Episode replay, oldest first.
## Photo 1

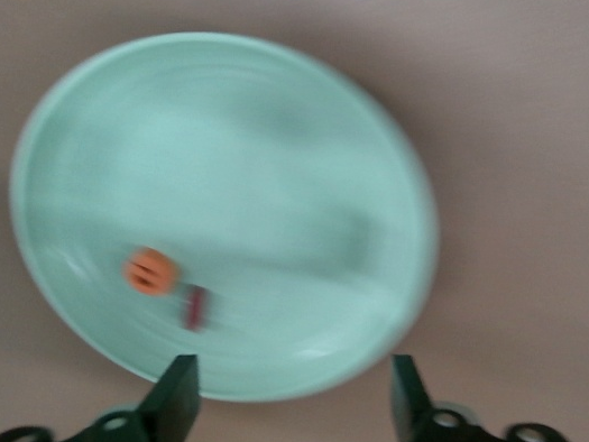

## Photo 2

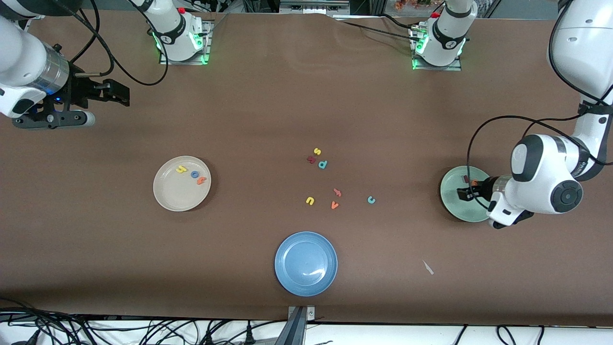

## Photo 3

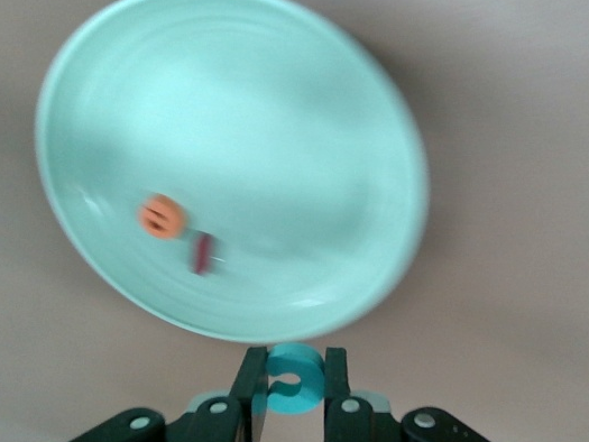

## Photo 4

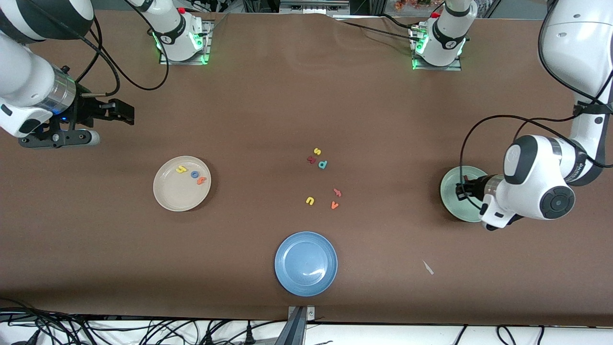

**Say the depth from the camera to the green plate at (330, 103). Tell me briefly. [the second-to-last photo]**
211 millimetres or so.

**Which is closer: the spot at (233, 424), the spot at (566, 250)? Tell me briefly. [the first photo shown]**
The spot at (566, 250) is nearer the lens.

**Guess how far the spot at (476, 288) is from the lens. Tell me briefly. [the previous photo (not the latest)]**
That's 257 millimetres.

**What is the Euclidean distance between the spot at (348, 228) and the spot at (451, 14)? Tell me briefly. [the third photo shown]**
Just about 119 millimetres.

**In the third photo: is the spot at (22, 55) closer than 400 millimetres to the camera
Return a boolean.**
true

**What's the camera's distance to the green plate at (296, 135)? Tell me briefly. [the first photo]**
204 millimetres from the camera.

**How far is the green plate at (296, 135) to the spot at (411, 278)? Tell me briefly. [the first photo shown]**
About 90 millimetres apart.

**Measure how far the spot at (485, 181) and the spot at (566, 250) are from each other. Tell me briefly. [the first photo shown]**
approx 63 millimetres

